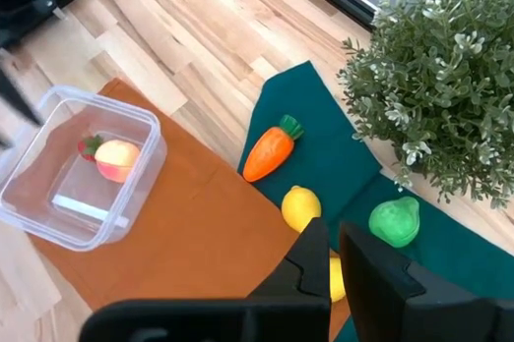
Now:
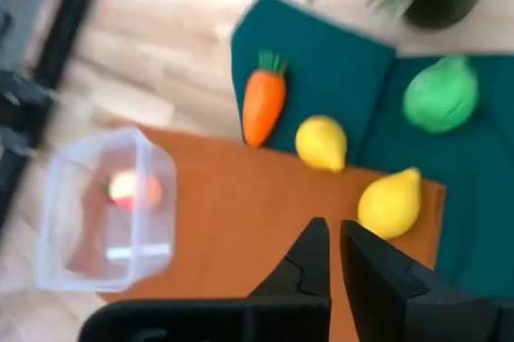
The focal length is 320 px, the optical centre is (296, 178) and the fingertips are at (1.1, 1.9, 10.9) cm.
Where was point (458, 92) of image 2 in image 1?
[408, 229]
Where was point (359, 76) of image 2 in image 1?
[349, 173]
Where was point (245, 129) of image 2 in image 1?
[247, 164]
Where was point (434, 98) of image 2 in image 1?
[393, 225]
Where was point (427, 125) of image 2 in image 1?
[382, 239]
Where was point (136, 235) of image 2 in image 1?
[116, 208]
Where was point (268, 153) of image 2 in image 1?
[254, 191]
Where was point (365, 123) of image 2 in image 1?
[337, 212]
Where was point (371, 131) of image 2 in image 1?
[339, 218]
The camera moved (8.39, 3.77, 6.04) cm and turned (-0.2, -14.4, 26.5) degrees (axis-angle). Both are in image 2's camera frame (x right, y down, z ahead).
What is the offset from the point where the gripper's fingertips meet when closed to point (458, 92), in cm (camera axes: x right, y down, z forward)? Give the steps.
In image 1: (408, 229)
Lens distortion: small
Without the rotation = (408, 229) rotated by (0.2, 14.4, -26.5) degrees = (520, 152)
Disparity in x = 520 − 458 = 62 px
Pixels from centre = 520 − 296 = 224 px
Depth = (focal length × move right − pixels from centre × move ahead) / disparity = (320 × 8.39 − 224 × 6.04) / 62 = (2684.8 − 1352.96) / 62 = 1331.84 / 62 = 21.5 cm
Right of the camera = (x − centre x) × depth / focal length = (458 − 296) × 21.5 / 320 = 10.9 cm
Down from the camera = (y − centre y) × depth / focal length = (92 − 178) × 21.5 / 320 = -5.8 cm
From the fingertips = (right, down, depth) − fingertips = (10.9, -5.8, 21.5) − (1.1, 1.9, 10.9) = (9.8, -7.7, 10.6) cm
Between the fingers? no
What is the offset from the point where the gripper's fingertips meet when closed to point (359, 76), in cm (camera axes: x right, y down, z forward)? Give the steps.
In image 1: (349, 173)
Lens distortion: small
Without the rotation = (349, 173) rotated by (0.2, 14.4, -26.5) degrees = (425, 127)
Disparity in x = 425 − 359 = 66 px
Pixels from centre = 425 − 296 = 129 px
Depth = (focal length × move right − pixels from centre × move ahead) / disparity = (320 × 8.39 − 129 × 6.04) / 66 = (2684.8 − 779.16) / 66 = 1905.64 / 66 = 28.9 cm
Right of the camera = (x − centre x) × depth / focal length = (359 − 296) × 28.9 / 320 = 5.7 cm
Down from the camera = (y − centre y) × depth / focal length = (76 − 178) × 28.9 / 320 = -9.2 cm
From the fingertips = (right, down, depth) − fingertips = (5.7, -9.2, 28.9) − (1.1, 1.9, 10.9) = (4.6, -11.1, 18.0) cm
Between the fingers? no
